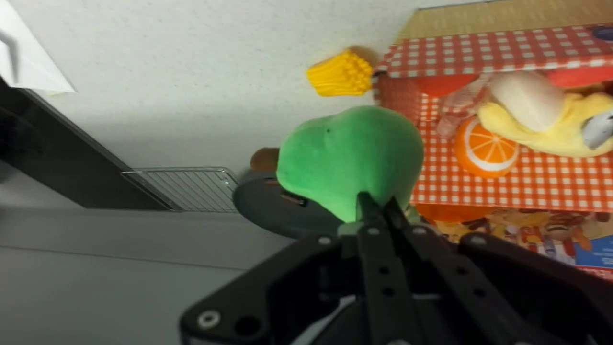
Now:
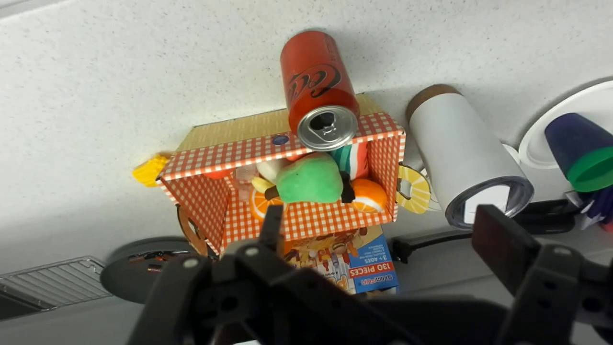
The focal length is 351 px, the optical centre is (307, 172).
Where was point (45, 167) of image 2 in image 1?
[205, 49]
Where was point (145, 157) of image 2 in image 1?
[328, 53]
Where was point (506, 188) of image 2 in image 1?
out of view
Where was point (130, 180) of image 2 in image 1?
[298, 83]
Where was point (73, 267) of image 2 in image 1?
[207, 176]
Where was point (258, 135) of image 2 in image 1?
[554, 25]
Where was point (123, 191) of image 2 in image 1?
[283, 97]
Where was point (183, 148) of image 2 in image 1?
[411, 35]
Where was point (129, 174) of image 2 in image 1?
[299, 75]
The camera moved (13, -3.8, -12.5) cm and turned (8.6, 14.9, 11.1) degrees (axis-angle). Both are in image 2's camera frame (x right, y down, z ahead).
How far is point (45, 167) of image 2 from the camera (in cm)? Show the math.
In image 1: (205, 49)
Lens distortion: small
Corrected for the turn = (205, 49) rotated by (-8.6, -14.9, -11.1) degrees = (82, 127)
Parallax in y = 127 − 167 = -40 px
Pixels from centre = 127 − 172 = -45 px
Depth = (focal length × move down − pixels from centre × move ahead) ÷ parallax = (351 × (-3.8) − (-45) × (-12.5)) ÷ (-40) = (-1333.8 − 562.5) ÷ (-40) = -1896.3 ÷ (-40) = 47.4 cm
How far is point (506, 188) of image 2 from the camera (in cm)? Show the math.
In image 1: out of view, so can't triangulate
Depth by eye ≈ 35.1 cm
